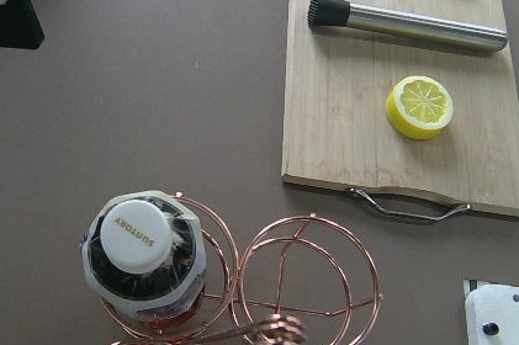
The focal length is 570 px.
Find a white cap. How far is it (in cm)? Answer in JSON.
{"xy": [137, 231], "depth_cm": 29.4}
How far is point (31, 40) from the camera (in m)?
0.23
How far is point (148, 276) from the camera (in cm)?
30.0
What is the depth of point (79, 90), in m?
0.53
